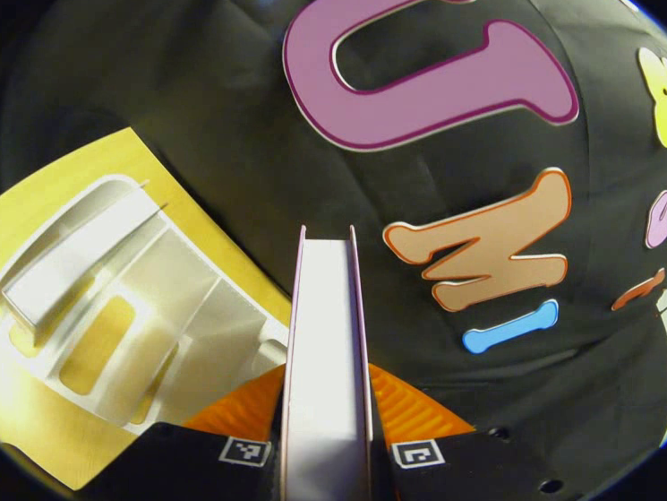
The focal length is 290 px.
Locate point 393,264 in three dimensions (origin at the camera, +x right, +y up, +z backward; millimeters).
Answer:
(103, -28, -482)

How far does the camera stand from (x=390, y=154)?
0.340 m

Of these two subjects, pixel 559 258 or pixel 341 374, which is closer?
pixel 341 374

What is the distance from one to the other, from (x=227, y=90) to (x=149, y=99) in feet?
0.469

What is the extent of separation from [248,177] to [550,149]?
45.1cm

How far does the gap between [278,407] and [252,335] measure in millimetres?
238

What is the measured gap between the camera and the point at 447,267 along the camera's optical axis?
18.40 inches

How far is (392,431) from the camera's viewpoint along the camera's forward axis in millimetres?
80

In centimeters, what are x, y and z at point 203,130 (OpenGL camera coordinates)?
(-19.1, 20.1, -35.8)

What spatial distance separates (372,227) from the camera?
1.413 feet

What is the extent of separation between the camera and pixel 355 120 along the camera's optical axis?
11.54 inches

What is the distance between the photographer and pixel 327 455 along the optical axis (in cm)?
8.1

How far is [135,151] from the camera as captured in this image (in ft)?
1.332

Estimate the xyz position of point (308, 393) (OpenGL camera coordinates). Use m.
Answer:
(-0.010, -0.067, -0.104)

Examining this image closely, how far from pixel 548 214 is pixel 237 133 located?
19.52 inches

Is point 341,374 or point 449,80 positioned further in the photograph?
point 449,80

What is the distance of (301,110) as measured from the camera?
1.022 ft

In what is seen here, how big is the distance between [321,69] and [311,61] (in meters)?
0.018

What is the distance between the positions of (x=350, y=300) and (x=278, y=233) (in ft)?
1.208

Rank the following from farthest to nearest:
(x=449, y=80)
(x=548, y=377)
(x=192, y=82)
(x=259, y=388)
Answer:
(x=548, y=377), (x=192, y=82), (x=449, y=80), (x=259, y=388)

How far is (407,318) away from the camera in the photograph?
603mm

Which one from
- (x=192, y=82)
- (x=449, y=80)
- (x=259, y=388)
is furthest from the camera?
(x=192, y=82)

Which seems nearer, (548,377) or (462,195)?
(462,195)
